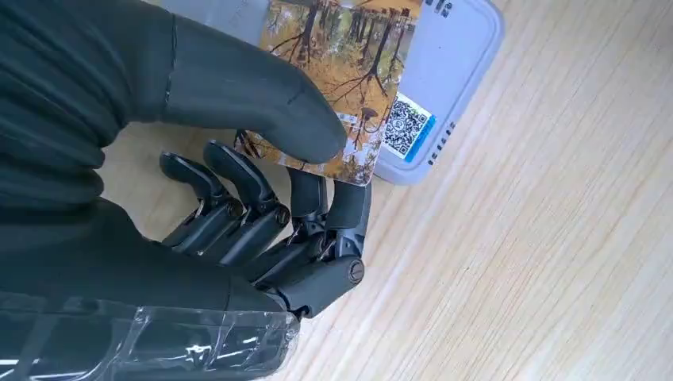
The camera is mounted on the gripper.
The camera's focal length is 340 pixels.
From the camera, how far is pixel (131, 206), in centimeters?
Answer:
16 cm
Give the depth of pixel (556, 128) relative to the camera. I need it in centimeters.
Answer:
19 cm
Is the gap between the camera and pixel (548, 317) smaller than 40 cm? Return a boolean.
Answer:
true
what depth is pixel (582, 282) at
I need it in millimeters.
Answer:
210 mm
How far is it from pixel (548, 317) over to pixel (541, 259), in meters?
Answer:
0.04 m
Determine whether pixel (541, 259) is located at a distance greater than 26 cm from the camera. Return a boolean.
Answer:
false
